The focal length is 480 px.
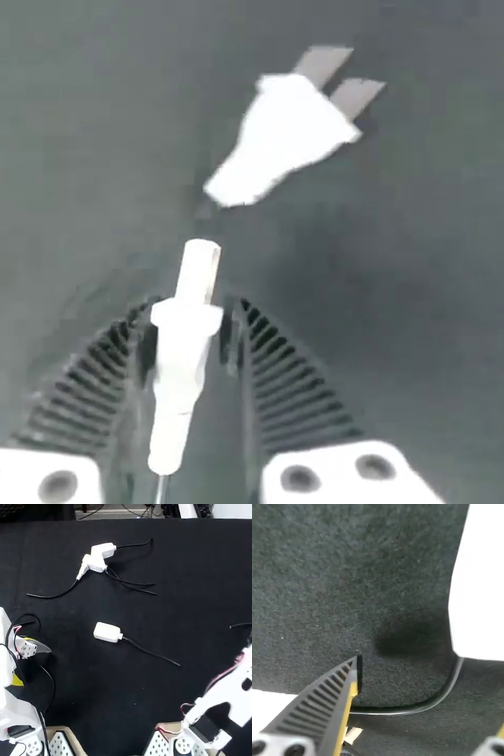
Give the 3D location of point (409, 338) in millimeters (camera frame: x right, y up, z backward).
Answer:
(49, -27, -154)

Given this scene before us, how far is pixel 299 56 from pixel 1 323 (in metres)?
0.122

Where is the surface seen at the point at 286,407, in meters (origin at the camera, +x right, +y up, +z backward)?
(0.006, -0.030, -0.092)

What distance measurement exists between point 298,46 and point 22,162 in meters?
0.087

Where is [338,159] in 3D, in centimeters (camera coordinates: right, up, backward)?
(2.6, 2.8, -14.5)

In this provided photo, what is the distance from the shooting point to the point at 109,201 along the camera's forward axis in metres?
0.142

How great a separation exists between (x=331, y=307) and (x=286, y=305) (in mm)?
14

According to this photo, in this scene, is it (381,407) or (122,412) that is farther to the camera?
(381,407)

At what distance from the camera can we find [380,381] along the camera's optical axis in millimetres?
157

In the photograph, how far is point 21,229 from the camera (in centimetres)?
14.1

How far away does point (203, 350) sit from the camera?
0.121 metres

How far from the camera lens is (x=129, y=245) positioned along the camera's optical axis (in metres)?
0.144

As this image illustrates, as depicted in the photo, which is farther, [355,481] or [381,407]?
[381,407]

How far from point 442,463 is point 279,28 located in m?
0.147

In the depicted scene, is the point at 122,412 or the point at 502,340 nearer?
the point at 122,412

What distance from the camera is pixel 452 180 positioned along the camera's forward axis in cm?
14.7

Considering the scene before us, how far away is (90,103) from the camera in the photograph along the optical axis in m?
0.136

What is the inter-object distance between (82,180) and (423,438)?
13.7 centimetres

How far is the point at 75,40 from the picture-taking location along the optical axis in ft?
0.435

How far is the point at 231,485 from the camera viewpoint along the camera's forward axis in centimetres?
16.1

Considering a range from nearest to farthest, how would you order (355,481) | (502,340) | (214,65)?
(355,481) < (214,65) < (502,340)

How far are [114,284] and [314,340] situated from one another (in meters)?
0.065

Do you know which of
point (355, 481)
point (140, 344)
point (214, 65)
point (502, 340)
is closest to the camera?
point (355, 481)
